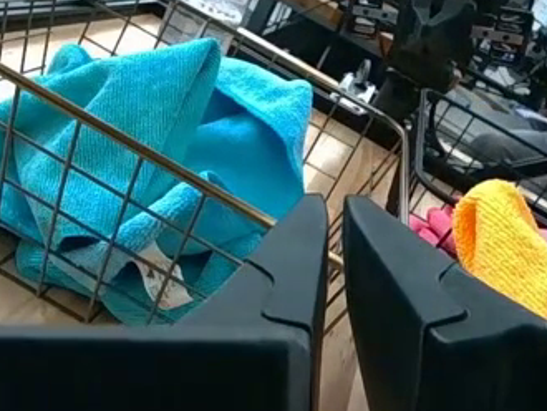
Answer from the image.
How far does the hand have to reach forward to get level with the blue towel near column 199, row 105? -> ~205 mm
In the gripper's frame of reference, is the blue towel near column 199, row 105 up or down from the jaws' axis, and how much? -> down 38 mm
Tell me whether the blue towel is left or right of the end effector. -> left
